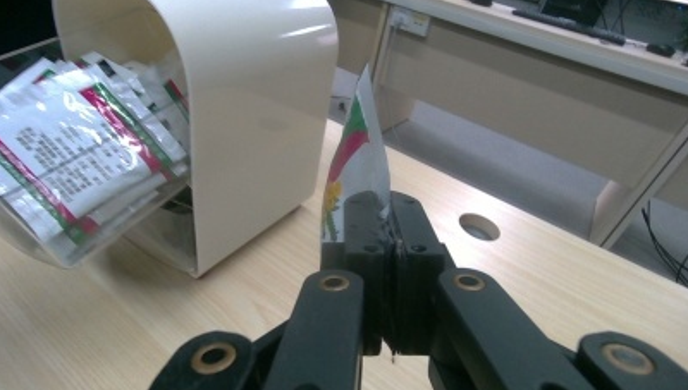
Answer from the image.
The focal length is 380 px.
Q1. Find the distance between the surface at (73, 21) and the camera. Answer in a sentence.
A1. Looking through the camera, the surface at (73, 21) is about 25 cm away.

Q2. Distance of the surface at (642, 76) from the lens? Answer in a sentence.
A2. Looking through the camera, the surface at (642, 76) is about 119 cm away.

Q3. quick q: the surface at (248, 124) under 50 cm from the cam? (Y/N)
A3. Y

Q4. the depth at the surface at (461, 85)? Answer in a sentence.
A4. The surface at (461, 85) appears at a camera distance of 152 cm.

Q5. Give the depth of the surface at (313, 143) relative to the camera. Answer in a sentence.
A5. The estimated depth of the surface at (313, 143) from the camera is 34 cm.

Q6. The surface at (131, 9) and the surface at (535, 78): which of them is farther from the lens? Answer in a sentence.
A6. When the surface at (131, 9) and the surface at (535, 78) are compared by camera distance, the farther is the surface at (535, 78).

Q7. Distance of the surface at (313, 143) relative to the surface at (642, 76)? Answer in a sentence.
A7. The Euclidean distance from the surface at (642, 76) to the surface at (313, 143) measures 133 cm.

